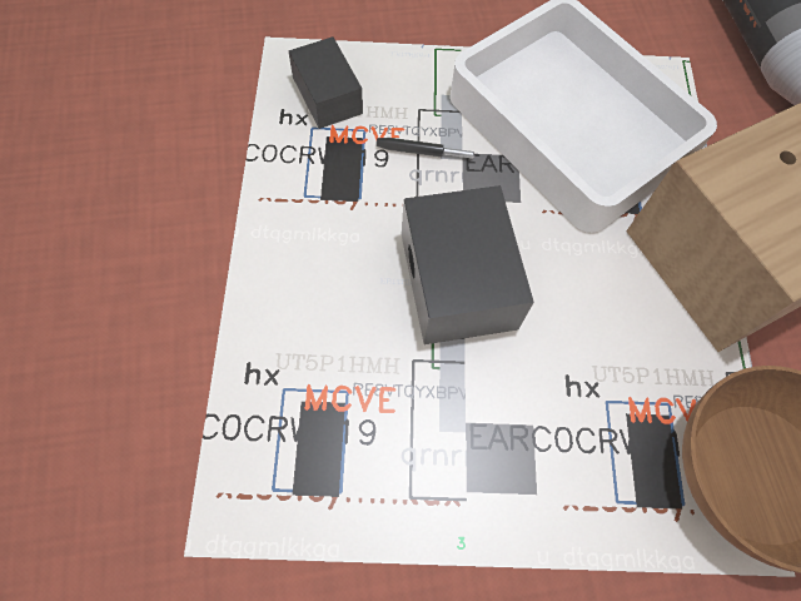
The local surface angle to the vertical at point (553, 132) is 90°.
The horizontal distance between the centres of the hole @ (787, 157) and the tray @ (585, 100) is 104 millimeters.
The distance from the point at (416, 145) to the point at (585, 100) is 109 millimeters.
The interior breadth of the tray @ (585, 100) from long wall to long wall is 84 millimeters.
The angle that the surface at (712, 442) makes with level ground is 0°.
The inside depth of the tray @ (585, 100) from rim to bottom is 22 millimeters.
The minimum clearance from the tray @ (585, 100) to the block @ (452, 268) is 37 millimeters.
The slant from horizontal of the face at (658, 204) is 90°.
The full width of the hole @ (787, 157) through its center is 8 millimeters.
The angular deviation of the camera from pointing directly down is 24°.
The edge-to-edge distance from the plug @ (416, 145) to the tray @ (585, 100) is 15 millimeters.
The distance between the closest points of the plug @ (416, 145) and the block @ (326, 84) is 22 millimeters.
